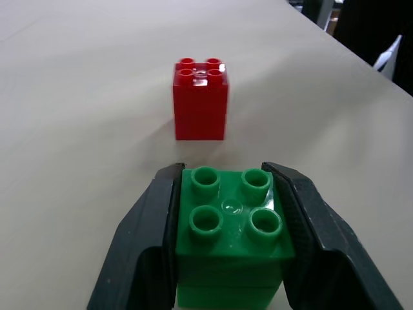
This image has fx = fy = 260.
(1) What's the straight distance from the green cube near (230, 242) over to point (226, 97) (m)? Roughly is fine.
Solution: 0.11 m
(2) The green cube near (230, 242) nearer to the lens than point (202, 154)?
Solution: yes
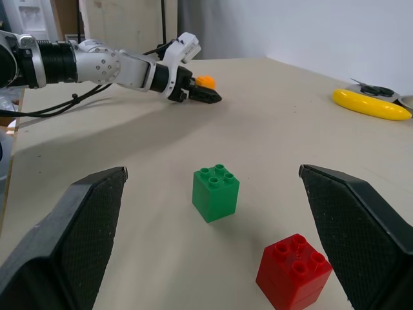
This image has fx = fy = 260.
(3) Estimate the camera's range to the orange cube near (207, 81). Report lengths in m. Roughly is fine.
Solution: 0.50 m
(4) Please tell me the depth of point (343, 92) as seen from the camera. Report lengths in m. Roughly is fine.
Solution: 0.55 m
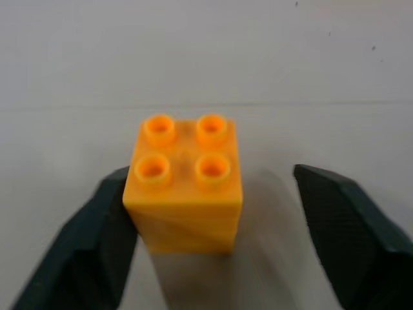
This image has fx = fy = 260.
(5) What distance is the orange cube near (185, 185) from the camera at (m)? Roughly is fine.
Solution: 0.07 m
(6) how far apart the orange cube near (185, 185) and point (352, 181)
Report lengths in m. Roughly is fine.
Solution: 0.05 m
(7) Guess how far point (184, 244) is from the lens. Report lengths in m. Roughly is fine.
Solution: 0.08 m
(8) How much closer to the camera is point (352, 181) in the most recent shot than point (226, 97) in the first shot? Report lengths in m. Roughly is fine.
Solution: 0.08 m
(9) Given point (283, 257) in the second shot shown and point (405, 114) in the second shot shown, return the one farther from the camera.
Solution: point (405, 114) in the second shot shown
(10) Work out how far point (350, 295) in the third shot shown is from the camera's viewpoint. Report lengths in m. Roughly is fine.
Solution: 0.07 m
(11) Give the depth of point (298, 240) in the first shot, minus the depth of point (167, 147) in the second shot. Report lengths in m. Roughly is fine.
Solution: -0.28 m
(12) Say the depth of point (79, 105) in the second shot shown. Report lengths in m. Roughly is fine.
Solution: 0.45 m
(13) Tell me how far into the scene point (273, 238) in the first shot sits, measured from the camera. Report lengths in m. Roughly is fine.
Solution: 0.07 m
